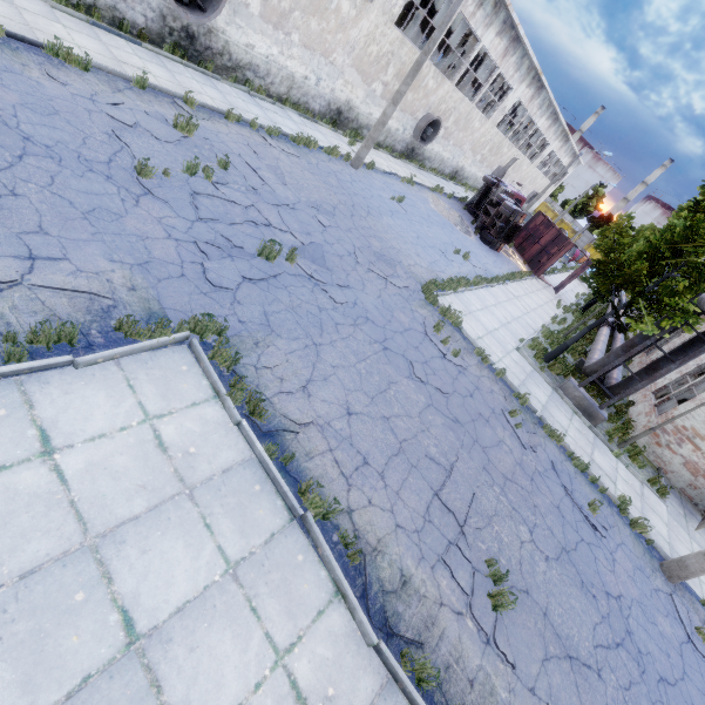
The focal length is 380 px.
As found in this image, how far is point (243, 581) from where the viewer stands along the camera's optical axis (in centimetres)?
415

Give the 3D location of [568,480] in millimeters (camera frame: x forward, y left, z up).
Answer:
(9959, -5646, -3339)

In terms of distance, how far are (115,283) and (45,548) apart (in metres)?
3.69

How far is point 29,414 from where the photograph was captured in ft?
13.0

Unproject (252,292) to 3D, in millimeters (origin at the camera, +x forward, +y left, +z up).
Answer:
(7399, 1980, 1191)

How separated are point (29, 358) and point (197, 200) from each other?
531 cm

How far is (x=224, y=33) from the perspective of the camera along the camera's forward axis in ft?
46.0

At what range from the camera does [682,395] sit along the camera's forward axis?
16.1m

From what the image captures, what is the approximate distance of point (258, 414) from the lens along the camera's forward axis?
5450 mm

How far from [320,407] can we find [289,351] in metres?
1.24

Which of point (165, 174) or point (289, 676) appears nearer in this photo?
point (289, 676)

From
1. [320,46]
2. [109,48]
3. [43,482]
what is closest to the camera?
[43,482]

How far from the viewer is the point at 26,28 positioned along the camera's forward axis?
879 cm

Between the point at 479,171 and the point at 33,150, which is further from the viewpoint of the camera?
the point at 479,171

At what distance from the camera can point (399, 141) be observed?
2584 cm

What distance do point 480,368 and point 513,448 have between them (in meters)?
2.72

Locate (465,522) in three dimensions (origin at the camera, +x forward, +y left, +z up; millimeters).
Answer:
(6720, -1985, -2998)

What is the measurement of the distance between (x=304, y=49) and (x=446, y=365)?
52.3 feet

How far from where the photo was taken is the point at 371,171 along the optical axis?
19380 mm

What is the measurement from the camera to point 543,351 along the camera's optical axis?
14.9 meters

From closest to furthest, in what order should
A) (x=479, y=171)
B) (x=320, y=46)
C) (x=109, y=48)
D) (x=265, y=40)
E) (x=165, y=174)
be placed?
(x=165, y=174) < (x=109, y=48) < (x=265, y=40) < (x=320, y=46) < (x=479, y=171)

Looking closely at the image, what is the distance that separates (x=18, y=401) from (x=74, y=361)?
2.24 ft

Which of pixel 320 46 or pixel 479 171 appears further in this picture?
pixel 479 171
